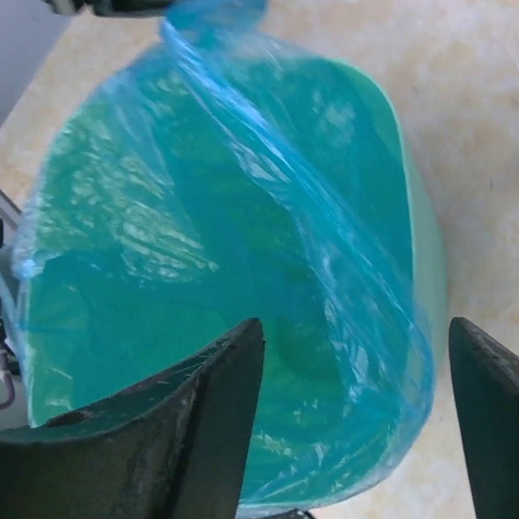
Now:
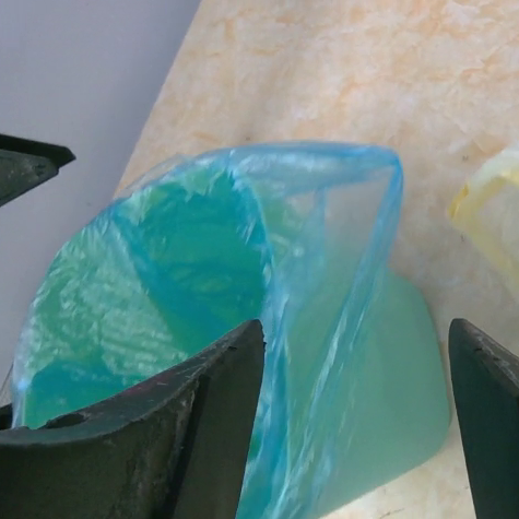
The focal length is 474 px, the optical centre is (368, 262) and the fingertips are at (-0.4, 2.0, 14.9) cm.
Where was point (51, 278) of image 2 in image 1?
[62, 153]
